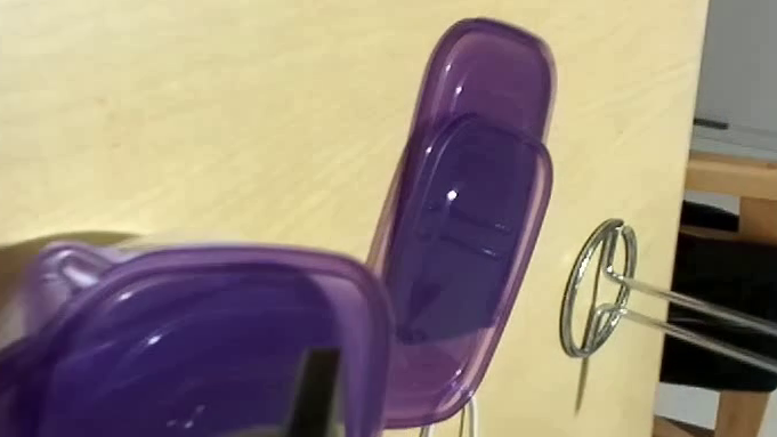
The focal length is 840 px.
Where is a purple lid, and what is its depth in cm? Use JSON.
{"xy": [472, 177], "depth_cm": 53.3}
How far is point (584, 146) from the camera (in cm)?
69.0
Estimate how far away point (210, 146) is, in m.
0.384
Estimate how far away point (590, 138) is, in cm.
69.4
